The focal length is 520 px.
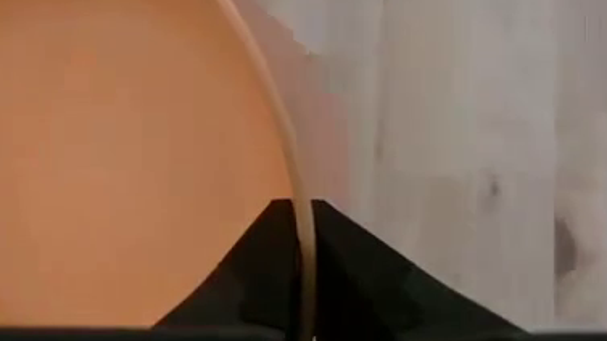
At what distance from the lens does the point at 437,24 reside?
0.272 metres

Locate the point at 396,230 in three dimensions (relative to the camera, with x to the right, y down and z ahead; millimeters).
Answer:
(44, 28, 260)

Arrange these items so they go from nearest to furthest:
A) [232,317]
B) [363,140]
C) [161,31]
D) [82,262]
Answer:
[232,317]
[161,31]
[82,262]
[363,140]

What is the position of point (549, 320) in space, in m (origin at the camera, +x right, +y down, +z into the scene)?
(0.113, 0.069, 0.259)

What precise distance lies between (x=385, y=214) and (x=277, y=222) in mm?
174

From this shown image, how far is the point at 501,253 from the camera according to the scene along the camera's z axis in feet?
0.858

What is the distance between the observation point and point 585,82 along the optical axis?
0.272 meters

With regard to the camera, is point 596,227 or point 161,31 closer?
point 161,31

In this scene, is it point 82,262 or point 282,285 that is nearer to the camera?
point 282,285

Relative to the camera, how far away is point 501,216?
10.37 inches

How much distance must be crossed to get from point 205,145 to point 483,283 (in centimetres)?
17.3

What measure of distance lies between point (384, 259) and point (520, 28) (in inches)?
9.23

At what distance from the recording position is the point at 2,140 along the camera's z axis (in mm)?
155

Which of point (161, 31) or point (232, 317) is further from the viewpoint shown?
point (161, 31)

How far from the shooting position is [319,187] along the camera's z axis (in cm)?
26.0

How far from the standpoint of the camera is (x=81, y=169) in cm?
15.2

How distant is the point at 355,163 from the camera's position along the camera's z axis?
0.262 metres

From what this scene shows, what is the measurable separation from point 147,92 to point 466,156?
17.5 centimetres

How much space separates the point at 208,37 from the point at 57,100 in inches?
2.16

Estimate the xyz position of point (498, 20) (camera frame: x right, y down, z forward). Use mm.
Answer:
(99, -78, 274)

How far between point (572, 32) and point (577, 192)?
0.081m

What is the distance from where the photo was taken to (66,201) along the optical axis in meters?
0.155

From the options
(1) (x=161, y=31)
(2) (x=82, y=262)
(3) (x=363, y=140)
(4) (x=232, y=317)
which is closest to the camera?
(4) (x=232, y=317)
